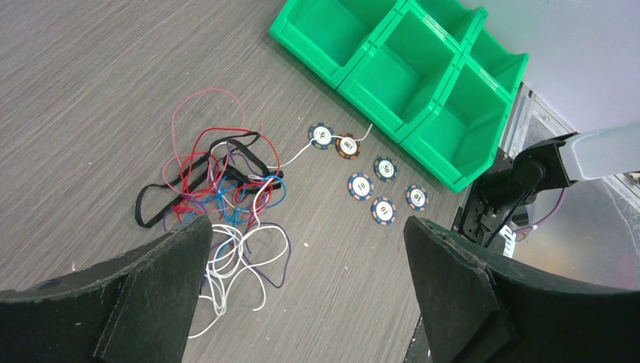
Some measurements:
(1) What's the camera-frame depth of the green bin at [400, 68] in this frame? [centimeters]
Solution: 56.5cm
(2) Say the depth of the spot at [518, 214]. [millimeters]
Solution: 582mm
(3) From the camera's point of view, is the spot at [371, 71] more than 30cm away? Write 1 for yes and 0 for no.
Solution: 1
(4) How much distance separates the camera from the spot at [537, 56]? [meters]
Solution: 0.654m
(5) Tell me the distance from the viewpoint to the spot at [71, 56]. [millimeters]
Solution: 362mm
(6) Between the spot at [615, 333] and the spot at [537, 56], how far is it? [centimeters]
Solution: 76.8cm
